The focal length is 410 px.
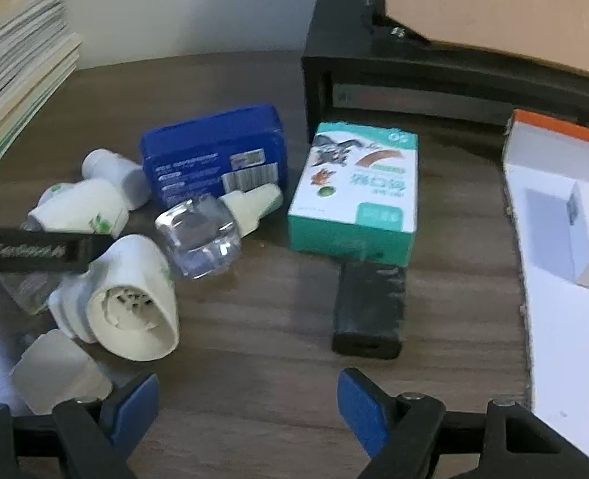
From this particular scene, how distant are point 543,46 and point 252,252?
272mm

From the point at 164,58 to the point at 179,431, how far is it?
1.507 ft

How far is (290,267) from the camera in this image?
0.245 m

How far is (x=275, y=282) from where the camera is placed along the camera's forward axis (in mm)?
238

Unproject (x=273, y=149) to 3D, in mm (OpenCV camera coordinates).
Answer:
(-12, -55, 253)

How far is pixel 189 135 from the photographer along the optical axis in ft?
0.797

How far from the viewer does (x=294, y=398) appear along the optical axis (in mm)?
190

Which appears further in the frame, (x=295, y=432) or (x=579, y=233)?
(x=579, y=233)

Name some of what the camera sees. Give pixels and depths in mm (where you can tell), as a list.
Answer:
- clear bottle [199,235]
- black stand [414,74]: 270 mm
- wooden desk [256,333]: 215 mm

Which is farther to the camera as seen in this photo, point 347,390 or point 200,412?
point 200,412

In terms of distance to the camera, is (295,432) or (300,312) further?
(300,312)

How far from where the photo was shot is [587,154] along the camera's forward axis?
0.272m

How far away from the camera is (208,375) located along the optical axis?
19.9 centimetres

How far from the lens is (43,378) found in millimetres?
166

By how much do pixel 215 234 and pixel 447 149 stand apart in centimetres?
20.3

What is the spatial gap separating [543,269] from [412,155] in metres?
0.112

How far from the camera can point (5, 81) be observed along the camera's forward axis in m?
0.347

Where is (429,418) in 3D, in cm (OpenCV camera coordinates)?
(2.9, 3.7, 8.0)
